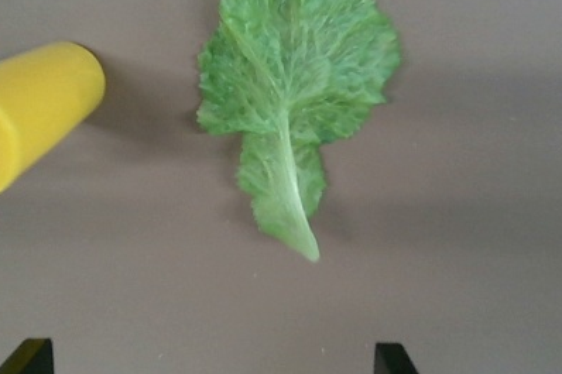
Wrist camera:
How far do I shift left or right to line up with the lettuce (centimetres)? Round it.
Answer:
Right: 4 cm
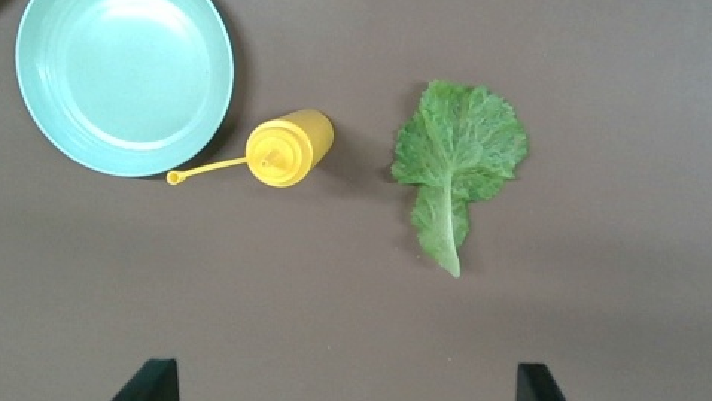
How far do I shift left or right to line up with the green lettuce leaf (centimetres)? Round it.
Answer:
Right: 7 cm
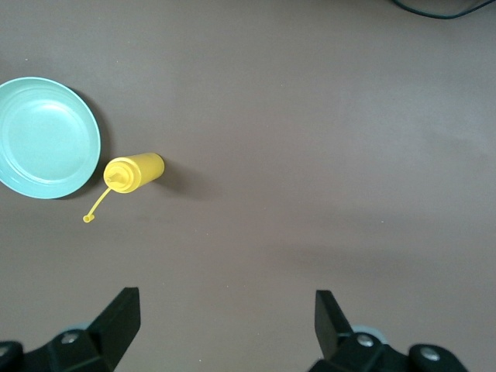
How far do I shift left or right to line up with the yellow squeeze bottle (centimetres)? Round it.
Answer:
Left: 14 cm
